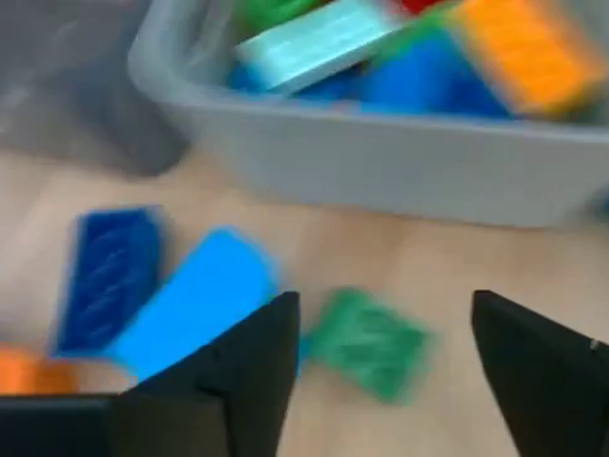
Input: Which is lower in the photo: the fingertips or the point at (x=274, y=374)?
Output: In the photo, the point at (x=274, y=374) appears lower than the fingertips.
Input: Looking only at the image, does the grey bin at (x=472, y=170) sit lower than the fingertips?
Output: No.
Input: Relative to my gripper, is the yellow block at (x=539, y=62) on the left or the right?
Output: I'd say right.
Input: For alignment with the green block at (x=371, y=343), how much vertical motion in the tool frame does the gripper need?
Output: Jog 4.3 centimeters down.
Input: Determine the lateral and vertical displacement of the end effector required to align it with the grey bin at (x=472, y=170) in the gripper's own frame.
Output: Adjust 3.7 centimeters to the right and 2.5 centimeters up.
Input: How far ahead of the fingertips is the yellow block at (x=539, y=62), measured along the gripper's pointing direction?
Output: The yellow block at (x=539, y=62) is 9.3 centimeters ahead.
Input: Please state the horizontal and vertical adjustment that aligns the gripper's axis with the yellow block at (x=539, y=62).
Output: To center the yellow block at (x=539, y=62) on the tool axis, the gripper moves 7.3 centimeters to the right and 6.4 centimeters up.
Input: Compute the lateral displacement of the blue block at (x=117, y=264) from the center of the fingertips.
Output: 11.0 centimeters to the left or so.
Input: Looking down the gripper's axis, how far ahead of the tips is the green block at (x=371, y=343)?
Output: 4.3 centimeters along the approach axis.
